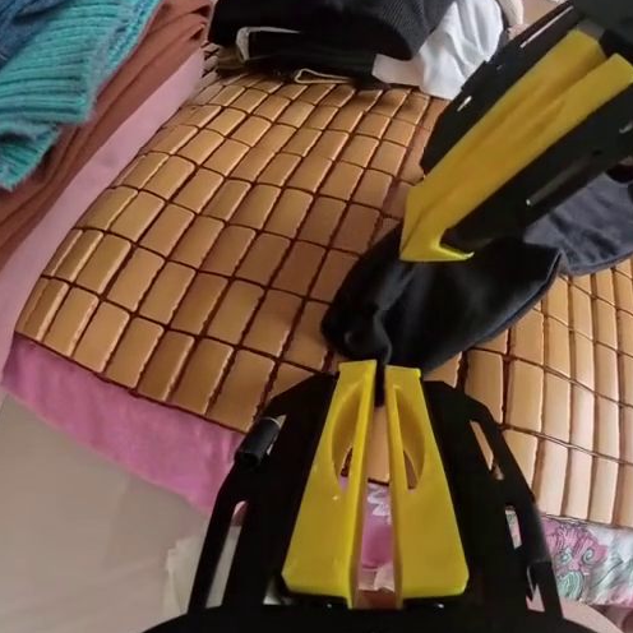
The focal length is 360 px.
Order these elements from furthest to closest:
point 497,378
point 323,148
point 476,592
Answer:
point 323,148, point 497,378, point 476,592

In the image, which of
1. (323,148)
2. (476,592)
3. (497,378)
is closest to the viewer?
(476,592)

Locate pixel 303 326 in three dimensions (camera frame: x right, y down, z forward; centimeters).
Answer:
(-0.7, 0.5, 19.5)

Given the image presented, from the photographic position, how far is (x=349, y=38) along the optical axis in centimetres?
25.2

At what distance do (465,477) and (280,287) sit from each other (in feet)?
0.51

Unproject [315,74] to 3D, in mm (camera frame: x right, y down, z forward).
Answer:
(-11, -247, 329)

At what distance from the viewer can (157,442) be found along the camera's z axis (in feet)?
0.61

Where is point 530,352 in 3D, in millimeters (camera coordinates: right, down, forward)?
(122, 19, 182)

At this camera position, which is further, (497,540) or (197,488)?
(197,488)

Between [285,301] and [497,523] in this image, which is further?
[285,301]

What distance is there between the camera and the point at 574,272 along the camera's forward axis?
219 millimetres

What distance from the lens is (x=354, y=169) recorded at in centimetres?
25.8

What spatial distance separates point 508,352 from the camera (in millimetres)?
184

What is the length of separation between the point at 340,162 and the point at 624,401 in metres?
0.27

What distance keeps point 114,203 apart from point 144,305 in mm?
88

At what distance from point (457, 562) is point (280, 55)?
39.3cm

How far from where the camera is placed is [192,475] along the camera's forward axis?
18.4 centimetres

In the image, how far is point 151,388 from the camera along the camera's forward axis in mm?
184

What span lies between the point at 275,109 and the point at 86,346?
0.817 ft

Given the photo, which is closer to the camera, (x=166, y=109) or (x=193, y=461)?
(x=193, y=461)

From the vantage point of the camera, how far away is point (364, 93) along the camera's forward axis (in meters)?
0.33

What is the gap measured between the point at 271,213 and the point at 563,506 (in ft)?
0.83

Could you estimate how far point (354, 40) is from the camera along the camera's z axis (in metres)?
0.25
